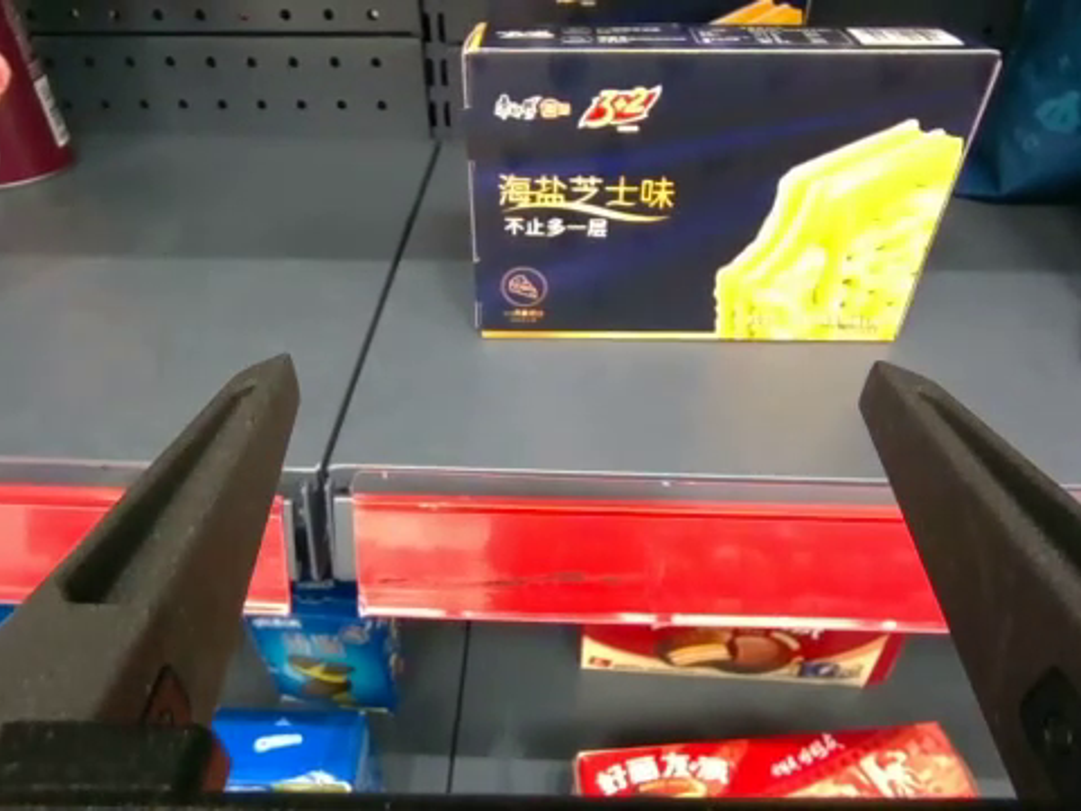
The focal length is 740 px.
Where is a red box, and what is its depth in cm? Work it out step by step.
Pixel: (899, 762)
Endpoints: (577, 760), (960, 760)
Apparent size = 960 - 577 = 383 px
Physical size ~ 24.4 cm
Distance = focal length * physical size / apparent size = 740 * 24.4 / 383 = 47.1 cm
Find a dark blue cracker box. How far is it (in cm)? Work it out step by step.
Pixel: (719, 161)
Endpoints: (471, 182), (953, 182)
Apparent size = 953 - 471 = 482 px
Physical size ~ 16.3 cm
Distance = focal length * physical size / apparent size = 740 * 16.3 / 482 = 25.0 cm
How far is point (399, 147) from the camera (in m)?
0.46
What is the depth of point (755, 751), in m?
0.48
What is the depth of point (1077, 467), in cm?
23.7
